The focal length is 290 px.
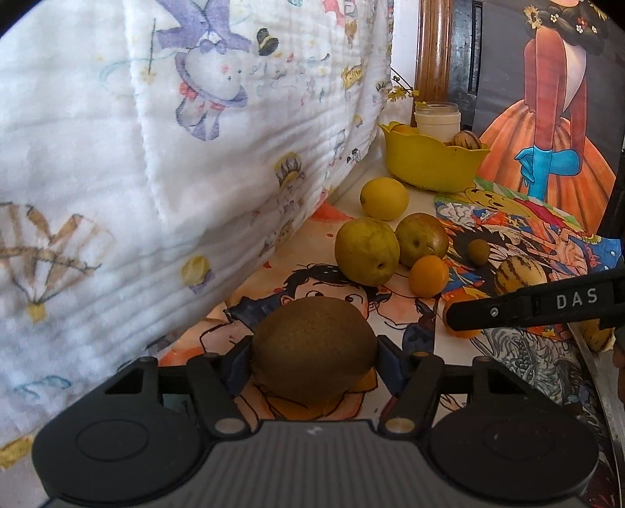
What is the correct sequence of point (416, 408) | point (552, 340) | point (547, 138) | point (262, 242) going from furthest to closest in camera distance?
1. point (547, 138)
2. point (552, 340)
3. point (262, 242)
4. point (416, 408)

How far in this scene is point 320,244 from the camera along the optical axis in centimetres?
28.3

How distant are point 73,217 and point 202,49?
0.070 m

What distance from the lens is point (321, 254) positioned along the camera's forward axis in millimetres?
271

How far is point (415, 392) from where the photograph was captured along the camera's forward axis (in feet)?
0.239

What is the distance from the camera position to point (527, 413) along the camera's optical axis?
53 millimetres

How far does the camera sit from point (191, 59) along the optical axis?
2.84 inches

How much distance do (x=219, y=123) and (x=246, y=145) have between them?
0.068 feet

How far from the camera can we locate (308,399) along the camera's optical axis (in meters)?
0.126

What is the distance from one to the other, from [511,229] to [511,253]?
2.93 inches

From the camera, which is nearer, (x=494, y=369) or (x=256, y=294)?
(x=494, y=369)

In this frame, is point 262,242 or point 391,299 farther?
point 391,299

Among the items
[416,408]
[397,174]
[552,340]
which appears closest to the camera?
[416,408]

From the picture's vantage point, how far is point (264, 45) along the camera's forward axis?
10.0cm

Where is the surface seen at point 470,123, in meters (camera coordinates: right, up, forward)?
(0.456, 0.432, 0.681)

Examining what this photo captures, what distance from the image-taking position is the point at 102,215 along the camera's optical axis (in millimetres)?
66

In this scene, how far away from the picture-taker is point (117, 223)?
0.233ft

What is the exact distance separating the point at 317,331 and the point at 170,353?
98 mm

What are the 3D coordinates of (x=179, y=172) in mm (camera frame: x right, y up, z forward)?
(-47, 34, 87)

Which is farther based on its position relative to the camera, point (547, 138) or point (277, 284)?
point (547, 138)

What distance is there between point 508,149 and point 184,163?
918mm

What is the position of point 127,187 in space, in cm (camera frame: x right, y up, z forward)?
(-5.6, 2.5, 7.1)

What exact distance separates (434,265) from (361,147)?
20.1 centimetres
